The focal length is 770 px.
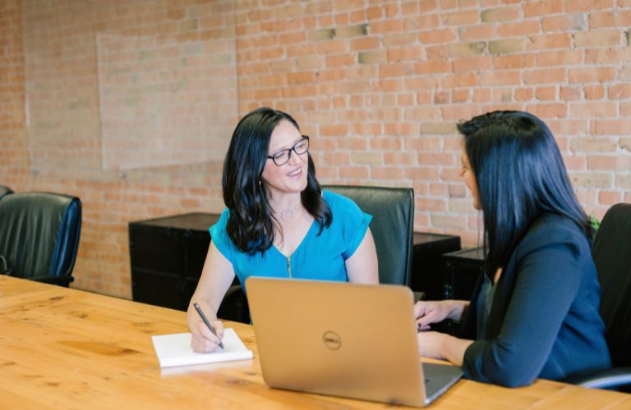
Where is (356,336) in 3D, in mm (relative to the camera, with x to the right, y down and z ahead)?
(73, 238, 1389)

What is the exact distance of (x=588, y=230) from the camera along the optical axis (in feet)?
5.47

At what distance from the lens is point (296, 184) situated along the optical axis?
2.29 metres

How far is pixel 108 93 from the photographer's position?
17.7 feet

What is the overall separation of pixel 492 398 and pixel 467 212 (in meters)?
2.23

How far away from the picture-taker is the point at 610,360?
175 cm

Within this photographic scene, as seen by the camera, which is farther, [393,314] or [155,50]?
[155,50]

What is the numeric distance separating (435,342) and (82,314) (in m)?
1.12

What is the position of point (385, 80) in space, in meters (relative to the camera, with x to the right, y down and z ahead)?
(0.35, -0.62, 3.86)

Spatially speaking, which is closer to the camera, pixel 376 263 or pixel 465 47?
pixel 376 263

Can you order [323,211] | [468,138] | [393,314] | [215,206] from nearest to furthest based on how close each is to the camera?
1. [393,314]
2. [468,138]
3. [323,211]
4. [215,206]

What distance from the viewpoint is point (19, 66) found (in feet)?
20.1

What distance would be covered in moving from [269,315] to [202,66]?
11.4 feet

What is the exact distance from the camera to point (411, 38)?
3.72 metres

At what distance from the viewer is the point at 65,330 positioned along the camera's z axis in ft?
6.90

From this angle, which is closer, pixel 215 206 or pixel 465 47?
pixel 465 47

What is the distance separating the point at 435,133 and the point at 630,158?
0.93m

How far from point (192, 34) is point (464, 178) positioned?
338cm

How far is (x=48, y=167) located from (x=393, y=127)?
10.7 ft

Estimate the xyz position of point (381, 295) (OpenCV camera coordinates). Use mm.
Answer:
(114, 156, 1324)

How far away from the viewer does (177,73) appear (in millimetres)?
4871

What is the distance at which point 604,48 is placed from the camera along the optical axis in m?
3.11

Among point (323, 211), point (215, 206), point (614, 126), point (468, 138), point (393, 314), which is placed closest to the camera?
point (393, 314)
